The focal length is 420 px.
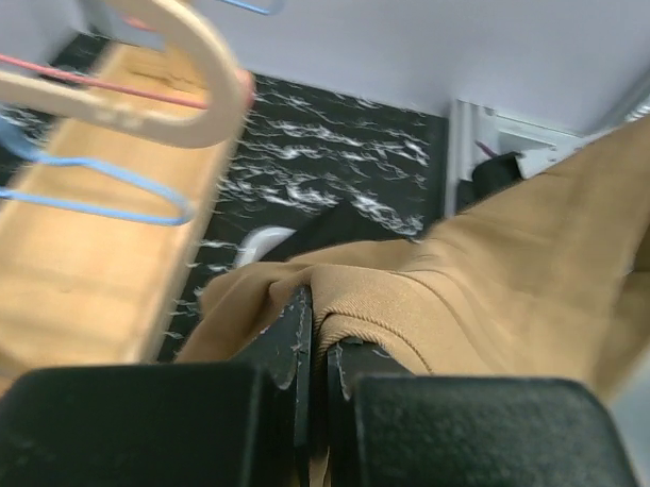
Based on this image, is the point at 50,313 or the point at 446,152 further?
the point at 446,152

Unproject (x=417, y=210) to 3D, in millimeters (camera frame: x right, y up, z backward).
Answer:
(153, 55, -683)

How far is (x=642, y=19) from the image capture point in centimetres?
65.0

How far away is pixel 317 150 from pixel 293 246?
1.003 ft

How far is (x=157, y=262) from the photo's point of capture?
57.2 cm

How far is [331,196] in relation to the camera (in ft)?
2.209

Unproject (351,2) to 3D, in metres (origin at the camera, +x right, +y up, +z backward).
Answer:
(0.046, 0.412, -0.704)

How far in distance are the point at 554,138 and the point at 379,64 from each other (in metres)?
0.381

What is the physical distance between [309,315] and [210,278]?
1.594ft

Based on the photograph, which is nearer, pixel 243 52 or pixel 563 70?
pixel 563 70

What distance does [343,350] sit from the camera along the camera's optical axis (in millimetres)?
88

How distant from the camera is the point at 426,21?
2.330ft

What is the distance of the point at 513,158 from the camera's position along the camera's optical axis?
55.0 cm

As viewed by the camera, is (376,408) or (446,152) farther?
(446,152)

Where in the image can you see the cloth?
[497,271]

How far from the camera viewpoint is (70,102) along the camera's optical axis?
7.84 inches

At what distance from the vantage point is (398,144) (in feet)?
2.479

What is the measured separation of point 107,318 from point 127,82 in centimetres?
43.7
